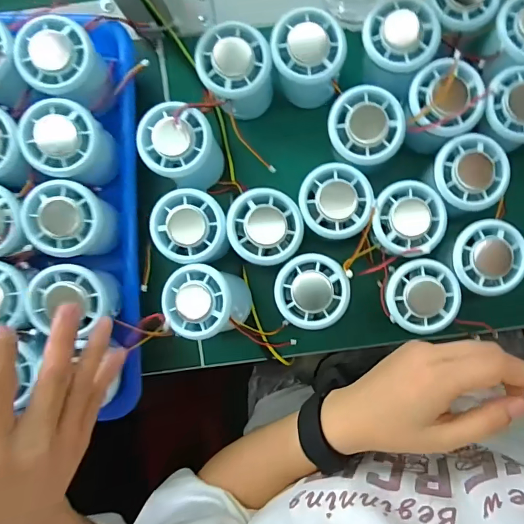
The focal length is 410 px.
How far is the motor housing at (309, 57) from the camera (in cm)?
33.8
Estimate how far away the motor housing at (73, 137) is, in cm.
32.2
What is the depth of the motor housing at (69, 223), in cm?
32.0
